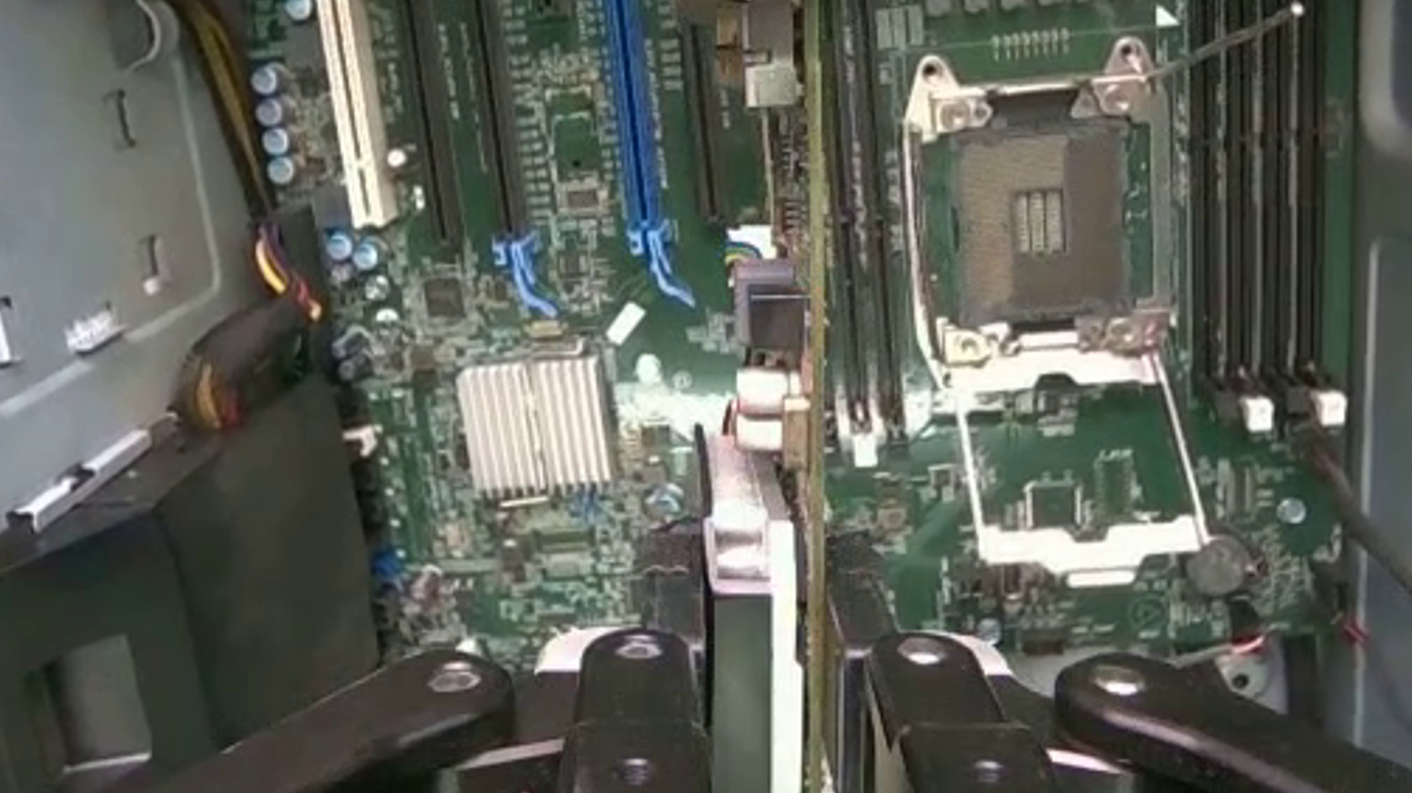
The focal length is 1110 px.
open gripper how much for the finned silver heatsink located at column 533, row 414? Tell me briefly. roughly 4.6 cm
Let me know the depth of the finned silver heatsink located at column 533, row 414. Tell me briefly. Around 34.6 cm.
